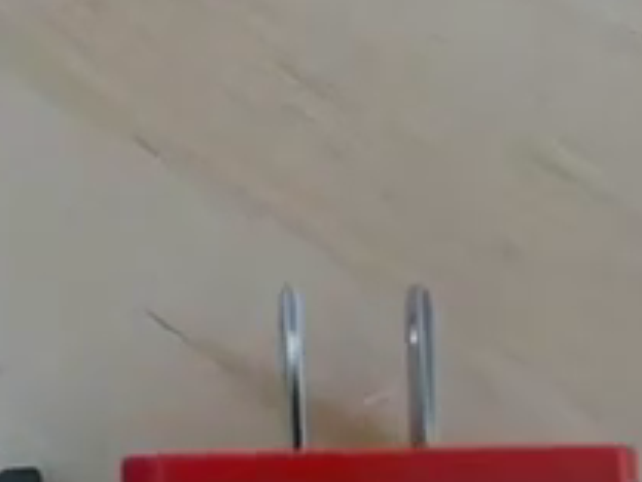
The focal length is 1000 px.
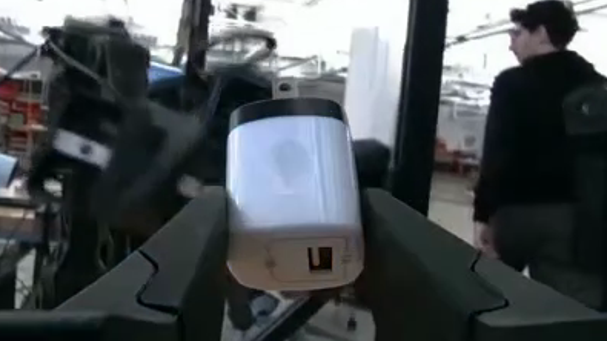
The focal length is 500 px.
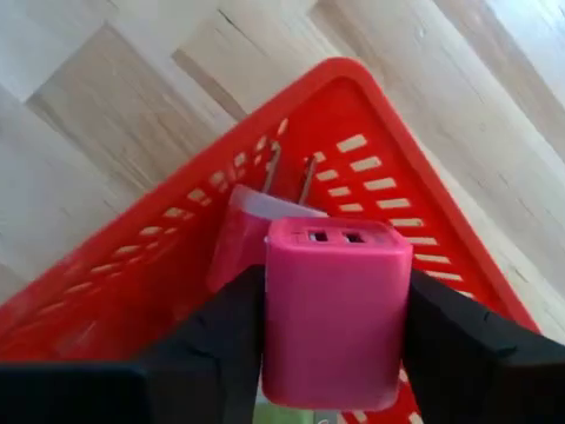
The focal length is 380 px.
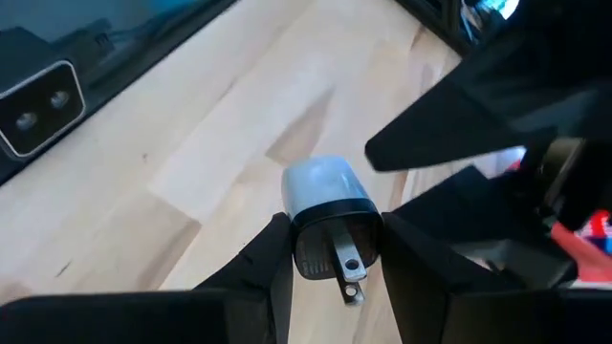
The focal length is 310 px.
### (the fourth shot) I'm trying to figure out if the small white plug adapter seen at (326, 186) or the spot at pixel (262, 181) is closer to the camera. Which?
The small white plug adapter seen at (326, 186)

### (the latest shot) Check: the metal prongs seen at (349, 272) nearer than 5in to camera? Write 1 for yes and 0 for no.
1

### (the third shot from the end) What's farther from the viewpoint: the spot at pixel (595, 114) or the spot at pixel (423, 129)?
The spot at pixel (595, 114)

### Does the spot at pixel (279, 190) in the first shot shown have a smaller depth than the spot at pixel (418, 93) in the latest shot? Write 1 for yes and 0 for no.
1

